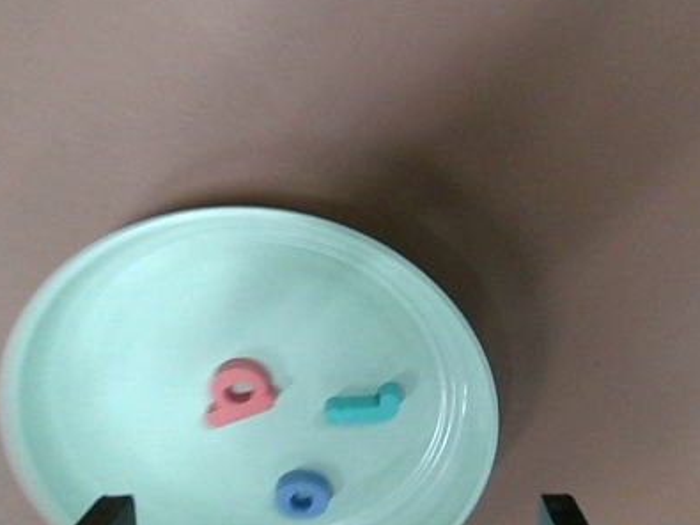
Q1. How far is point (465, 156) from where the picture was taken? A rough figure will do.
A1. 26 cm

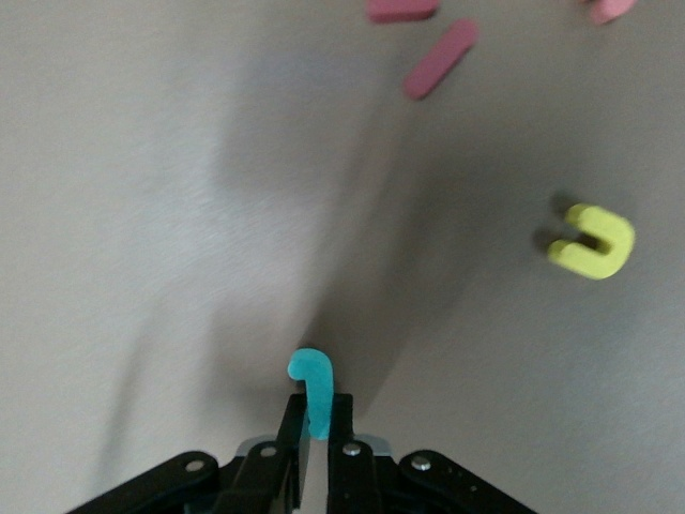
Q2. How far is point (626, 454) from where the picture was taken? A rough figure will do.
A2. 17 cm

